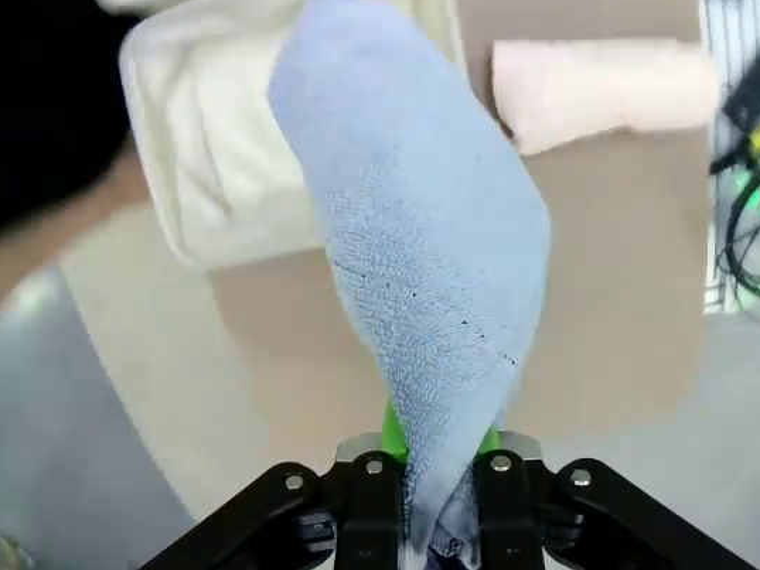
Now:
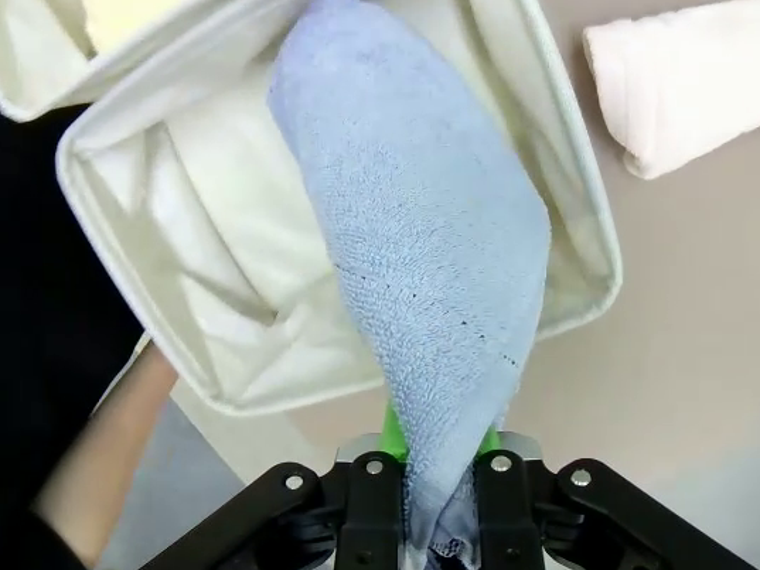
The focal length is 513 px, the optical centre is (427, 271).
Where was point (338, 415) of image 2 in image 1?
[264, 321]
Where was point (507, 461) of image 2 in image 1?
on the gripper
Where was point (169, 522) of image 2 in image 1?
[72, 488]
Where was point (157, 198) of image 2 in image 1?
[174, 103]
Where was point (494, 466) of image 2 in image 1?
on the gripper
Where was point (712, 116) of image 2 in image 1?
[572, 111]
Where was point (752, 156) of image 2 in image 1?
[618, 161]
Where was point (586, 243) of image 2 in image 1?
hidden
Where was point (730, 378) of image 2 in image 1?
[594, 351]
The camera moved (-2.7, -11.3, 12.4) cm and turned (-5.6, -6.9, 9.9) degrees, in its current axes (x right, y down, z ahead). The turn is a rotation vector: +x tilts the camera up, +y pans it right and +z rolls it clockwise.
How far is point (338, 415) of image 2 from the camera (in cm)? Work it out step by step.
In image 1: (264, 321)
Lens distortion: small
Without the rotation = (264, 321) rotated by (5.6, 6.9, -9.9) degrees = (337, 291)
Parallax in y = 291 - 415 = -124 px
Pixels from centre = 291 - 271 = 20 px
Depth = (focal length * move down - pixels from centre * move ahead) / parallax = (513 * (-11.3) - 20 * 12.4) / (-124) = (-5796.9 - 248) / (-124) = -6044.9 / (-124) = 48.7 cm
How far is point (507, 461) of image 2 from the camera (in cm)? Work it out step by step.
In image 1: it moves with the camera, so can't triangulate
Depth: about 11.0 cm
